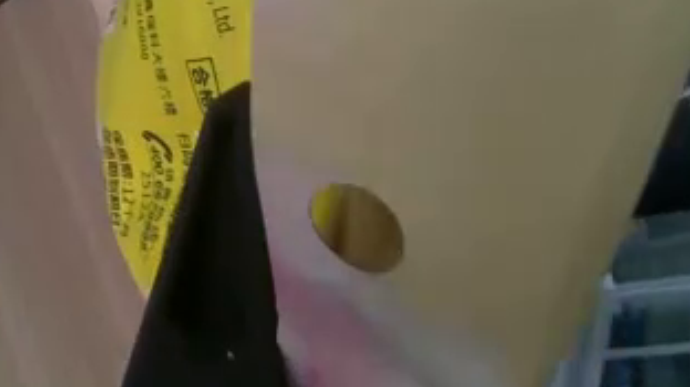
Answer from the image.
Query: Between the spot at pixel <558, 29> and the spot at pixel <308, 315>, which is at greater depth?
A) the spot at pixel <308, 315>
B) the spot at pixel <558, 29>
Result: A
Query: So how far away from us is the spot at pixel <297, 155> in this picture?
A) 0.067 m
B) 0.140 m
Result: A
Query: So how far away from us is the spot at pixel <547, 89> in this picture?
A) 0.026 m
B) 0.039 m
C) 0.018 m
D) 0.057 m
Result: D
Query: how far apart the spot at pixel <558, 29> and the spot at pixel <275, 76>
A) 0.011 m
B) 0.023 m
Result: B
Query: I'd like to know which is nearer the camera: the spot at pixel <224, 16> or the spot at pixel <423, 191>.
A) the spot at pixel <423, 191>
B) the spot at pixel <224, 16>
Result: A
Query: How far does the camera sit from the spot at pixel <275, 76>?
A) 0.035 m
B) 0.064 m
Result: B
Query: what is distance between the spot at pixel <308, 315> and the spot at pixel <297, 155>
A) 0.088 m
B) 0.031 m
C) 0.052 m
D) 0.018 m
Result: D
